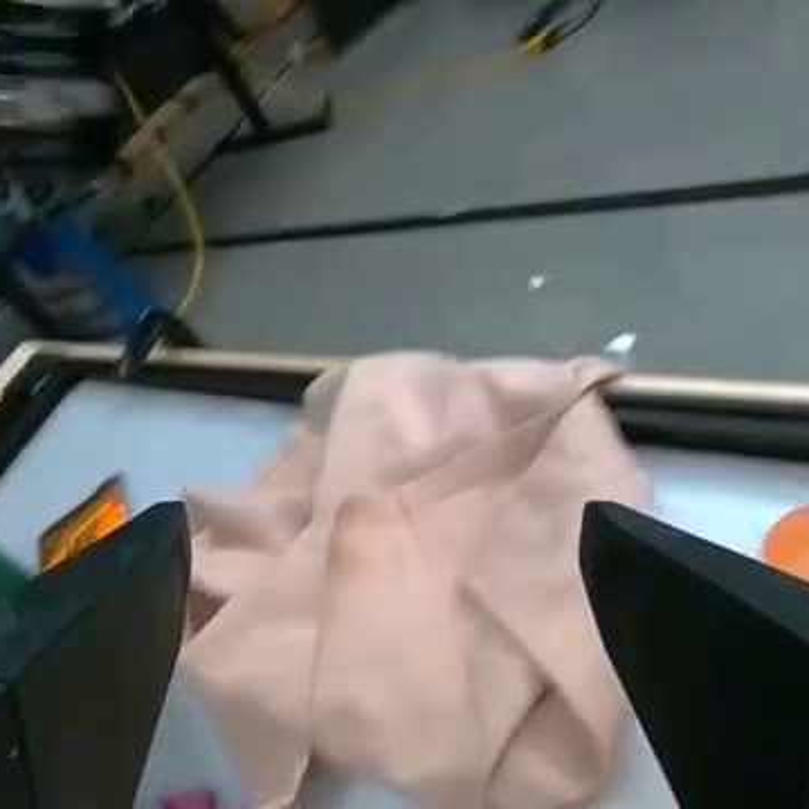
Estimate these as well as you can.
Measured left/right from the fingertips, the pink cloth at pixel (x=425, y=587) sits 3 cm right.
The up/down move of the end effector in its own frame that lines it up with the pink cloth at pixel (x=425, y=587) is 14 cm down.
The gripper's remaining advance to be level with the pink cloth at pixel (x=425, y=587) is 19 cm.
